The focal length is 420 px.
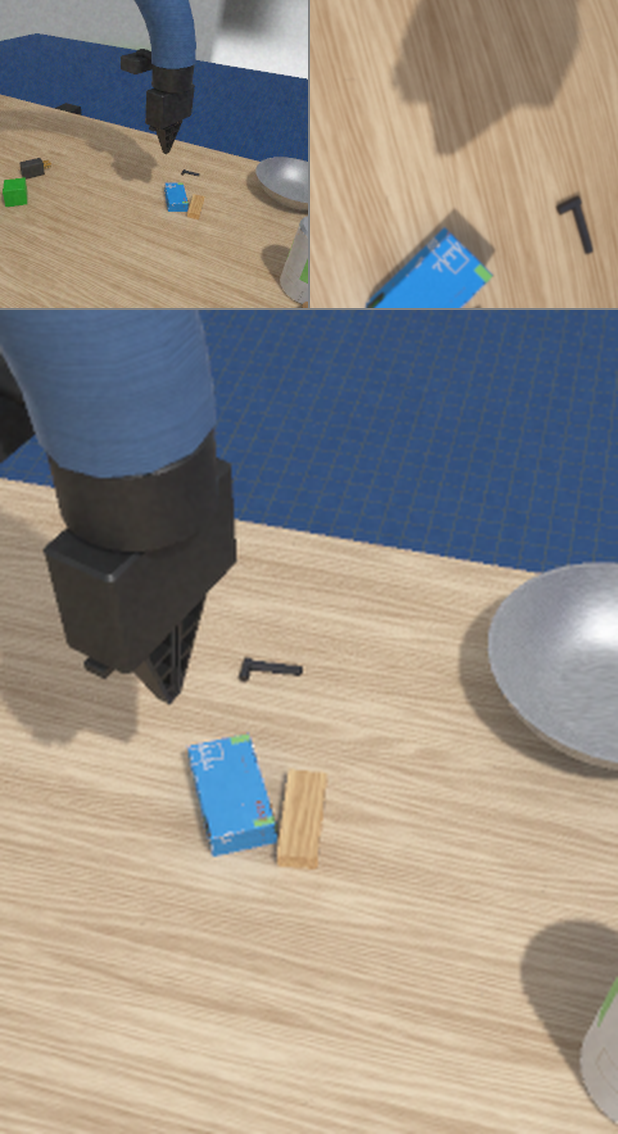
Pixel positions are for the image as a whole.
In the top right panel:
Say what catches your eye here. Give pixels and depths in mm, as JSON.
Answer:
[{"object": "box", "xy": [428, 290], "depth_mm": 239}, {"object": "hex key", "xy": [579, 219], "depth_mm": 276}]

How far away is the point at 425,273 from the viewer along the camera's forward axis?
0.238 metres

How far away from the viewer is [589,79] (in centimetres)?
28.5

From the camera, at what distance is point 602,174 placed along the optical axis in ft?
0.941

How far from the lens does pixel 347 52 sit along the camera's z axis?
248 millimetres

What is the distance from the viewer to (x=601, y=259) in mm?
288

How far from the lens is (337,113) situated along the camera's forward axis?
0.247 m

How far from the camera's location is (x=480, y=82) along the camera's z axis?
10.51 inches
